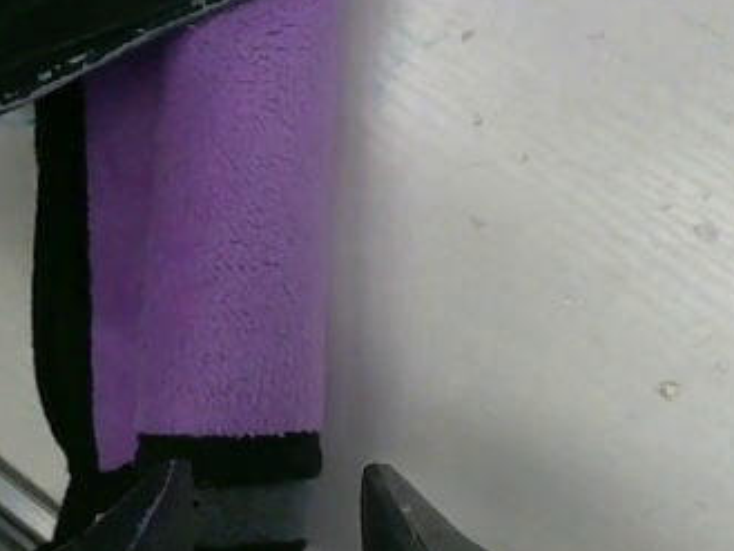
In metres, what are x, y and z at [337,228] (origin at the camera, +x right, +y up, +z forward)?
(-0.008, 0.011, 0.221)

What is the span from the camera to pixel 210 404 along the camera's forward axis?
180 mm

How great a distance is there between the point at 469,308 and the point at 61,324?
0.338 feet

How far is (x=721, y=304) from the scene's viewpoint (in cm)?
20.1

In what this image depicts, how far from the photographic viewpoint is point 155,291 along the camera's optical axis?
7.48 inches

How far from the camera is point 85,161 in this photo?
0.215 m

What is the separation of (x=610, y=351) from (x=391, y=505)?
0.101 meters

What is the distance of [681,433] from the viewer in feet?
0.659

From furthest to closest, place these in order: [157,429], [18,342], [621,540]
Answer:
[18,342] → [621,540] → [157,429]

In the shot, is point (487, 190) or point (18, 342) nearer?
point (487, 190)

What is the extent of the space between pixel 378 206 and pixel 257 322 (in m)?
0.050

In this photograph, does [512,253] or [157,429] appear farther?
[512,253]

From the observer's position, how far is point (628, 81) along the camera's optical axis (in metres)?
0.209

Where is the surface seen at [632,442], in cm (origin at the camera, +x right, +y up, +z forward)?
(6.0, -3.8, 20.3)

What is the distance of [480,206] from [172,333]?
79 millimetres

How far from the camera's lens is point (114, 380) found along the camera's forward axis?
20.8cm

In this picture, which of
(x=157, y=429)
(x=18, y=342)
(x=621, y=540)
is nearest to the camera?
(x=157, y=429)

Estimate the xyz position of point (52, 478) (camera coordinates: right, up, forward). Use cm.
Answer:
(-8.8, -5.6, 23.3)

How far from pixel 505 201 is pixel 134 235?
88mm

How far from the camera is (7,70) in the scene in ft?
0.553

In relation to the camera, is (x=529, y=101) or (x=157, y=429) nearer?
(x=157, y=429)

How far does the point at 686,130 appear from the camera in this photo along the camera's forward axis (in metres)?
0.206
